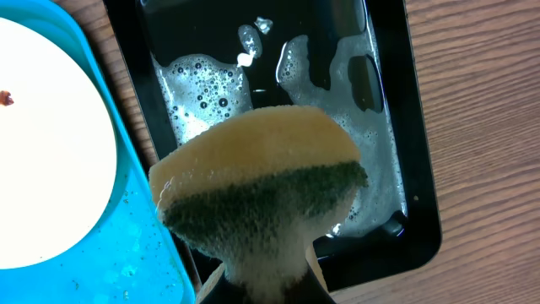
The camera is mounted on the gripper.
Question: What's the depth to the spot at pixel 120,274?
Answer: about 9.5 in

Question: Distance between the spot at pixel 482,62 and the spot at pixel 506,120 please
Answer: about 2.2 in

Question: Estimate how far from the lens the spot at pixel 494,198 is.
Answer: about 9.8 in

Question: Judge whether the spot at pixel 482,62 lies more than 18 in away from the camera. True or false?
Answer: false

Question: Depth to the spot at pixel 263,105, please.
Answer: about 8.6 in

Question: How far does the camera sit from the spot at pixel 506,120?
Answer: about 9.3 in

